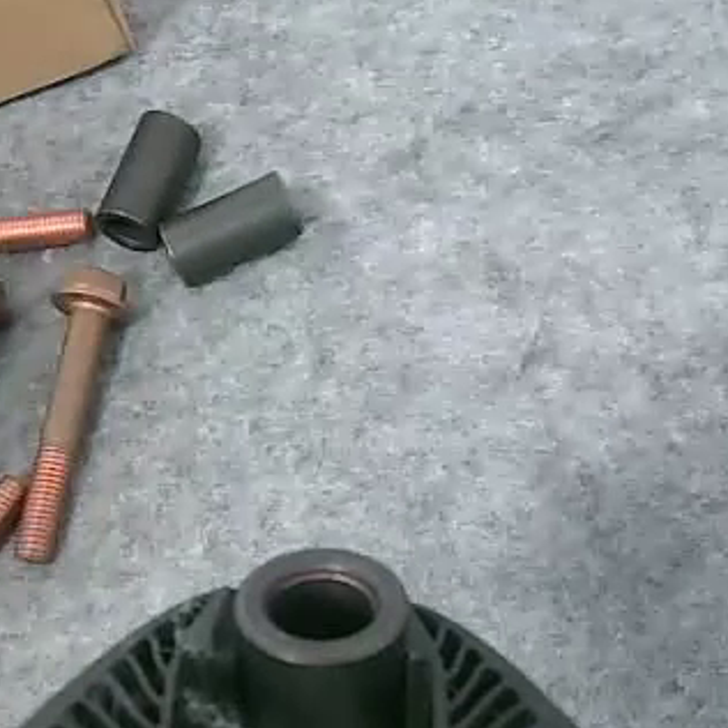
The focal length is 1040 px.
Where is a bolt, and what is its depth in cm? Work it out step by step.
Location: (91, 296)
Edge pixels: (16, 553), (100, 271)
Apparent size = √((100 − 16)² + (553 − 271)²) = 294 px
True size ≈ 7.3 cm
Depth = focal length × true size ÷ apparent size = 1040 × 7.3 ÷ 294 = 25.8 cm
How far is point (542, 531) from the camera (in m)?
0.237
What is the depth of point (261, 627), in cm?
11.6
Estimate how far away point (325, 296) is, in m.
0.269
